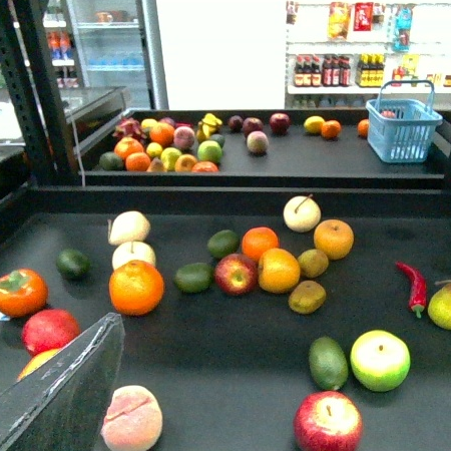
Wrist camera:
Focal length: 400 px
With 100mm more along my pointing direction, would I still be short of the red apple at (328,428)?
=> yes
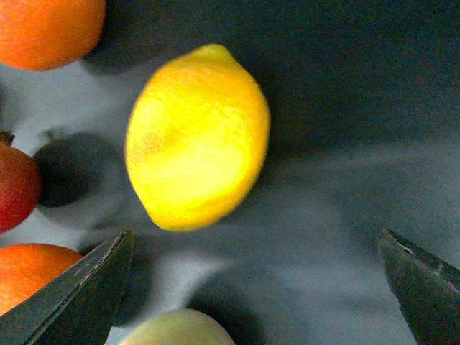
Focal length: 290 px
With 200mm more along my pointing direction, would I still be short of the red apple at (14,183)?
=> no
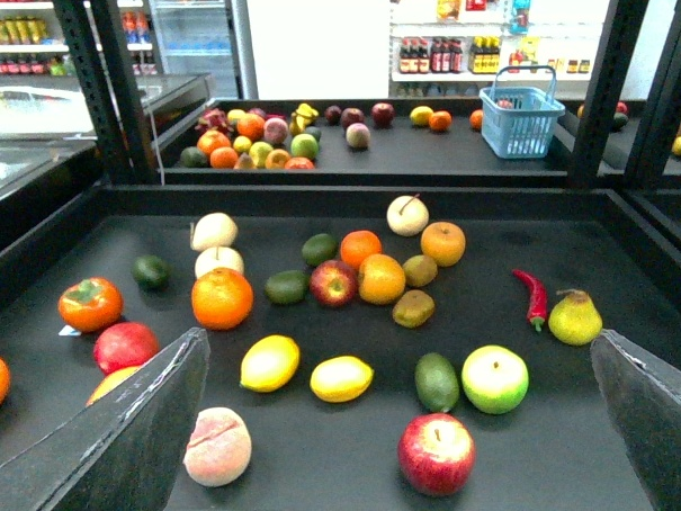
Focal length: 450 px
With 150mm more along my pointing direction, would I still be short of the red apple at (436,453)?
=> yes
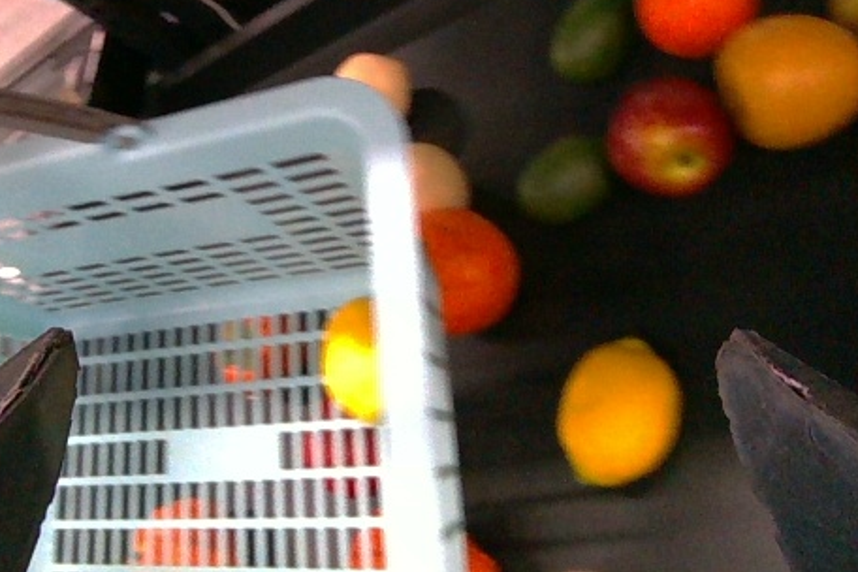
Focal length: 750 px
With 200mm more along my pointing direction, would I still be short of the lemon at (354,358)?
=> yes
